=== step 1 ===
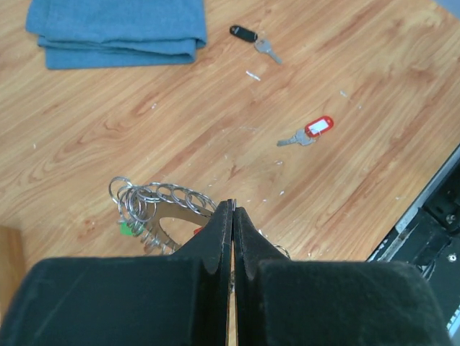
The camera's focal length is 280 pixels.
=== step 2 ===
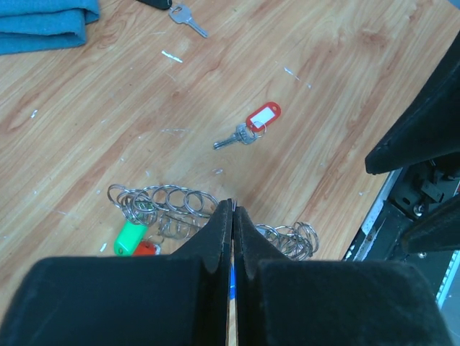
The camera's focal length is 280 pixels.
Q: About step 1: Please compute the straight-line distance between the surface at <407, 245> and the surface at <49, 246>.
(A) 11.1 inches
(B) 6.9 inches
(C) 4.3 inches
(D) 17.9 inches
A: (D)
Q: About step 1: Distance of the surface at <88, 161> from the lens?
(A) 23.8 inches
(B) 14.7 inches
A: (B)
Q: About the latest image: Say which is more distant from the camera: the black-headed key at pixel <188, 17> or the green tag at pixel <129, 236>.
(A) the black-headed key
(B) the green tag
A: (A)
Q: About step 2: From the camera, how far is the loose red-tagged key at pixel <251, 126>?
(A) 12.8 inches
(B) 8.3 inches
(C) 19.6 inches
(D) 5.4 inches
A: (A)
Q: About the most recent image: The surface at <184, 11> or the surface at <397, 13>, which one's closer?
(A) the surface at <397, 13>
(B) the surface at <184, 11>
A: (B)
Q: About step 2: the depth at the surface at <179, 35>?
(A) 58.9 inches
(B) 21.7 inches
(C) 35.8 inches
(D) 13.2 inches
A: (D)
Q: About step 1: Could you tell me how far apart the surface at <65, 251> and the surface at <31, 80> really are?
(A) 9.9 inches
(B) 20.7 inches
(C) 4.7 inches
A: (A)
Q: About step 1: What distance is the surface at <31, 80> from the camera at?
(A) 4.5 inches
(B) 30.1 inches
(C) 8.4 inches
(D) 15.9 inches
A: (D)
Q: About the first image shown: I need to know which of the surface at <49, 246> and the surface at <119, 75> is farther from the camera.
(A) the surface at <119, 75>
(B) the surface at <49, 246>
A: (A)
